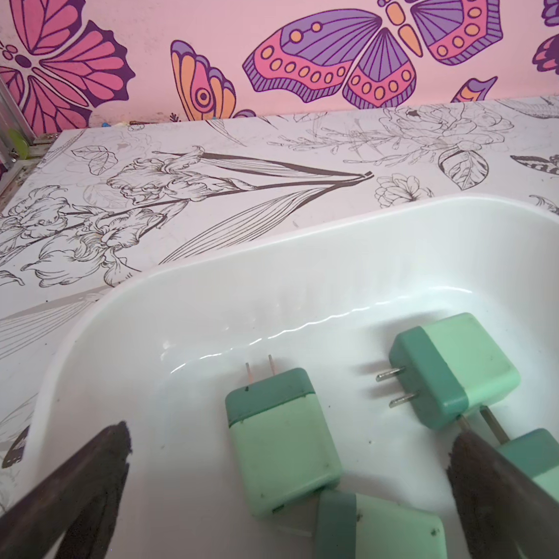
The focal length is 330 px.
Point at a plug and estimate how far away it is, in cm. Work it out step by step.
Location: (284, 448)
Edge pixels: (233, 448), (323, 416)
Apparent size = √((323 - 233)² + (448 - 416)²) = 96 px
Actual size ≈ 4.0 cm
Depth = focal length · actual size / apparent size = 330 · 4.0 / 96 = 13.8 cm
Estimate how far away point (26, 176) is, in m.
0.338
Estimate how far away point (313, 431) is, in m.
0.143
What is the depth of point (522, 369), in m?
0.183
